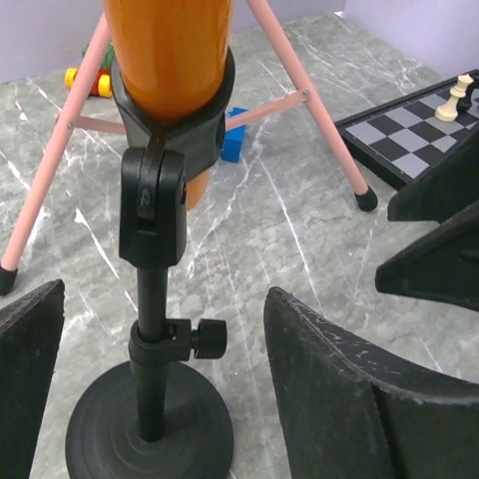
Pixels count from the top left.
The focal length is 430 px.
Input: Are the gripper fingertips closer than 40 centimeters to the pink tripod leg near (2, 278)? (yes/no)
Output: Yes.
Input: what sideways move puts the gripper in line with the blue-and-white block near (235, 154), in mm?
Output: 63 millimeters right.
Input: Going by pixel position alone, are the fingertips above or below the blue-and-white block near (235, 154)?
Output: Below.
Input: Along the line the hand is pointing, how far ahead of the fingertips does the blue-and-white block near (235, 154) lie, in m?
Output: 0.310 meters.
